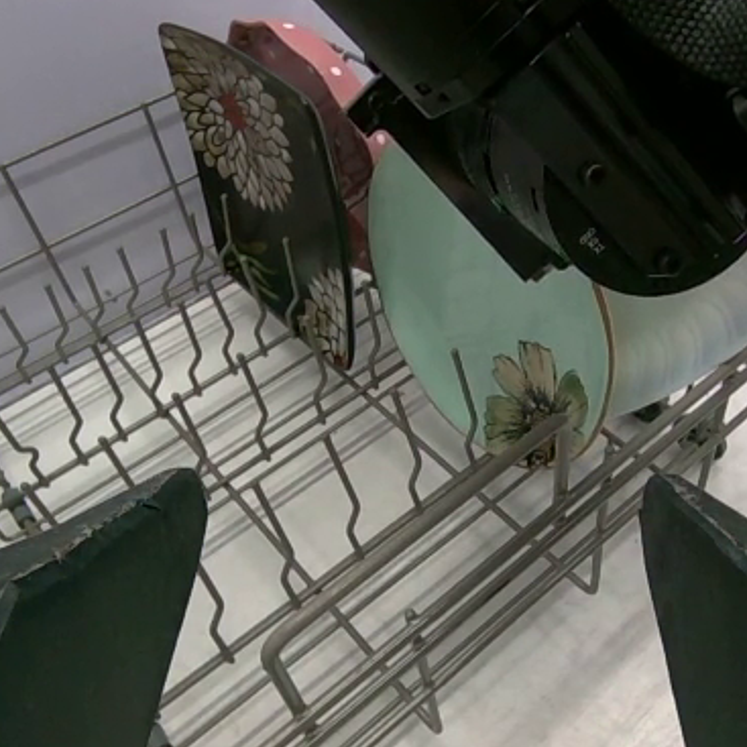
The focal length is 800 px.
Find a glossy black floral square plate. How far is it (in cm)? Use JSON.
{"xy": [249, 169], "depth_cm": 53.9}
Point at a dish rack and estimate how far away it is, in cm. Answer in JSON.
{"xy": [117, 373], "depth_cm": 60.2}
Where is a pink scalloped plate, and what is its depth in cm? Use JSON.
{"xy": [298, 58], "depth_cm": 47.7}
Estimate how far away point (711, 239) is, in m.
0.175
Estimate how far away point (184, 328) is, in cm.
63.5
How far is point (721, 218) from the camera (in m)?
0.171
